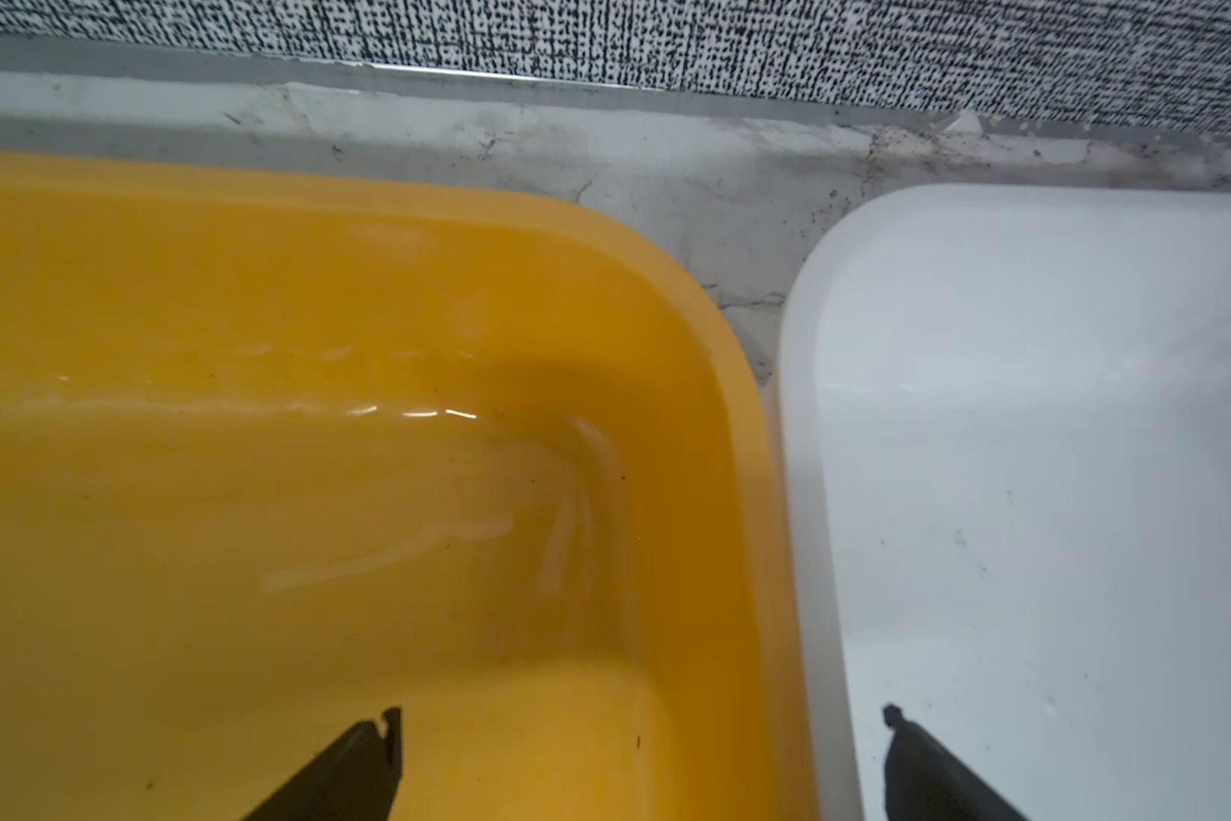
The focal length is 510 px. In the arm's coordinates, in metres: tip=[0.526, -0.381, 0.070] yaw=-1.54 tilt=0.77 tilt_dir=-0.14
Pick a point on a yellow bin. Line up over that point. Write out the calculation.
Yellow bin: pixel (316, 451)
Spot straight below the gripper: (597, 700)
Offset right in the picture ≈ -0.084 m
Offset up in the picture ≈ 0.066 m
Picture right, in the arm's axes = (cos(yaw), sin(yaw)) = (cos(-1.54), sin(-1.54)) = (0.031, -1.000)
Picture up, in the arm's axes = (-sin(yaw), cos(yaw)) = (1.000, 0.031)
Move = offset right × picture right + offset up × picture up = -0.084 × (0.031, -1.000) + 0.066 × (1.000, 0.031) = (0.063, 0.086) m
Goal = tip + move = (0.526, -0.381) + (0.063, 0.086) = (0.589, -0.295) m
Length of the move = √(0.063² + 0.086²) = 0.107 m
Lined up before the move (within 0.02 m)? 0.107 ≥ 0.02, so no
